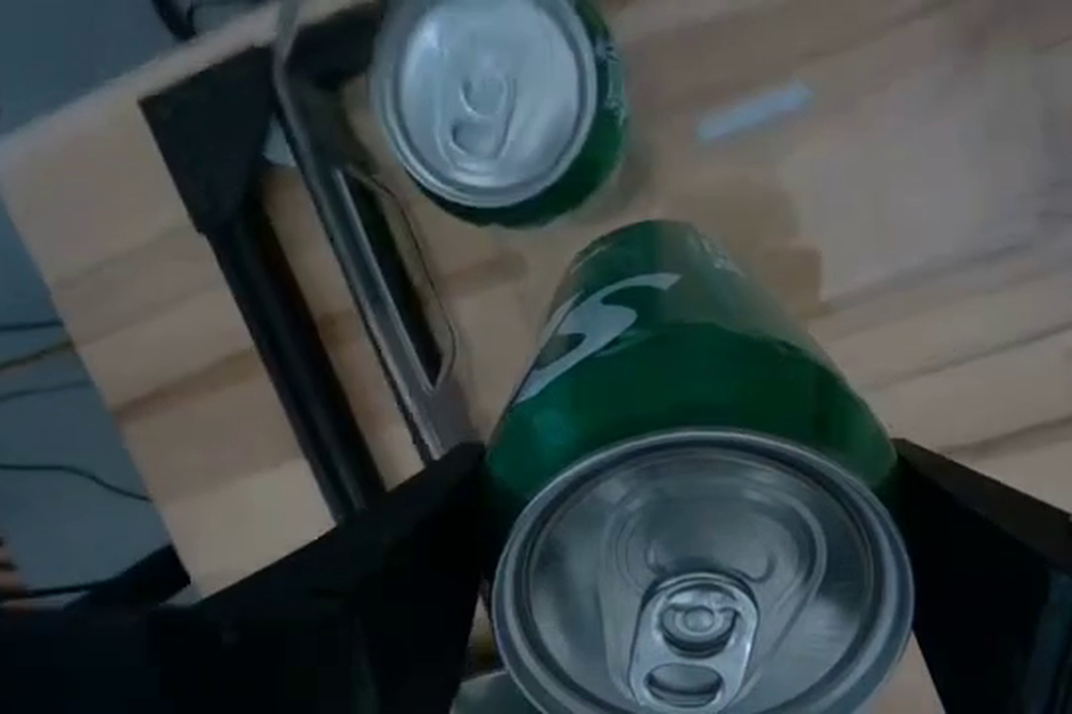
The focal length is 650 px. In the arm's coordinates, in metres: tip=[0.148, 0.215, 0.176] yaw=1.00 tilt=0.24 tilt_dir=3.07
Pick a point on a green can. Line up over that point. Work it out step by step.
Green can: at (693, 405)
Spot straight below the gripper: (667, 475)
Error right in the image ≈ 0.003 m
Error up in the image ≈ 0.019 m
Image right, in the arm's axes = (cos(yaw), sin(yaw)) = (cos(1.00), sin(1.00)) = (0.540, 0.841)
Image up, in the arm's axes = (-sin(yaw), cos(yaw)) = (-0.841, 0.540)
Move = error right × image right + error up × image up = 0.003 × (0.540, 0.841) + 0.019 × (-0.841, 0.540) = (-0.014, 0.013) m
Goal = tip + move = (0.148, 0.215) + (-0.014, 0.013) = (0.134, 0.228) m
Distance to move = √((-0.014)² + 0.013²) = 0.019 m
Lined up before moving (within 0.02 m)? 0.019 < 0.02, so yes
